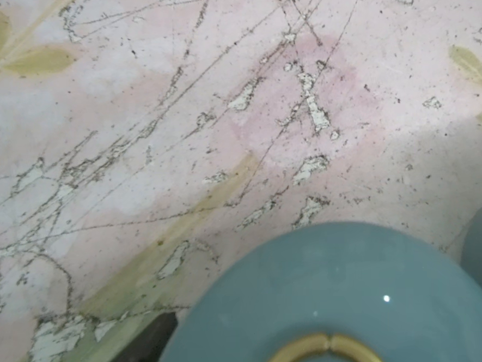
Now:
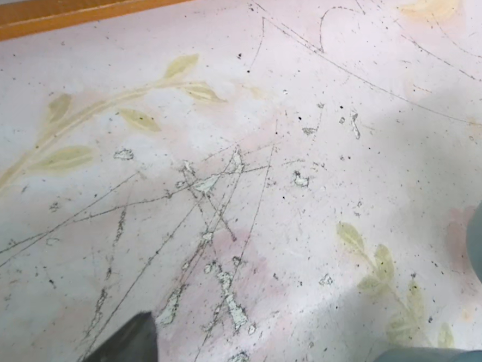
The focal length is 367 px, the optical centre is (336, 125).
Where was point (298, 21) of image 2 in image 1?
out of view
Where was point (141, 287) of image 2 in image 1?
[217, 72]
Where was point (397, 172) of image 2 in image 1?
out of view
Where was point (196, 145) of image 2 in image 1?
out of view
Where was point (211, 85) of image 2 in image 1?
out of view
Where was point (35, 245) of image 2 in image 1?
[123, 20]
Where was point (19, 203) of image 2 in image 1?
out of view
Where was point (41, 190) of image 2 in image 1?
out of view
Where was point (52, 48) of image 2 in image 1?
out of view
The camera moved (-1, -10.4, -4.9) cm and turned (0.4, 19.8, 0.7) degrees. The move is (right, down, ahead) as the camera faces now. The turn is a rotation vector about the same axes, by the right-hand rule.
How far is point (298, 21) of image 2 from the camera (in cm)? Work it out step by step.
Same point in image 1: out of view, so can't triangulate
Estimated depth ≈ 32.0 cm
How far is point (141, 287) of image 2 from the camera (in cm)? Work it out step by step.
Same point in image 1: (217, 72)
Lens distortion: small, but non-square pixels can throw off triangulation
Estimated depth ≈ 19.7 cm
